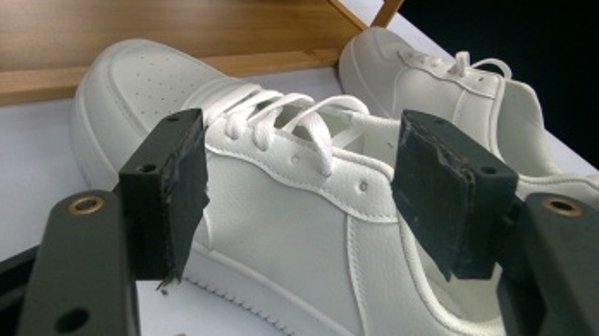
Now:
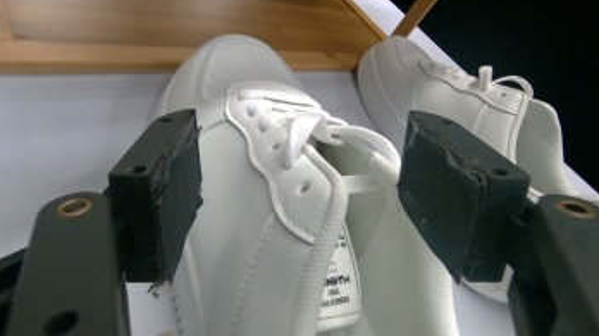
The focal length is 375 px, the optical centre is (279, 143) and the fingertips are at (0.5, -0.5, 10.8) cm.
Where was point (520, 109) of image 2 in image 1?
[498, 92]
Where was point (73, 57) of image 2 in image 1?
[47, 84]
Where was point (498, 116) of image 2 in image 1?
[477, 101]
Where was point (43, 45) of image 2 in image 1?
[16, 75]
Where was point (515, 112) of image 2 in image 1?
[493, 97]
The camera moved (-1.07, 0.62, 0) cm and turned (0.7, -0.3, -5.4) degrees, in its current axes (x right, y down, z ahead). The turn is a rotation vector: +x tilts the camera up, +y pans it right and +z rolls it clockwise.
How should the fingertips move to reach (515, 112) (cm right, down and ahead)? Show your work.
In image 1: (493, 97)
Lens distortion: small, but the parallax is too slight for a reliable depth
Depth by eye: about 26.3 cm
Right of the camera: about 16.7 cm
Down from the camera: about -2.2 cm
Offset = (right, down, depth) - fingertips = (16.7, -2.2, 26.3) - (0.5, -0.5, 10.8) = (16.2, -1.7, 15.5) cm
Would closing now pinch that exact spot? no
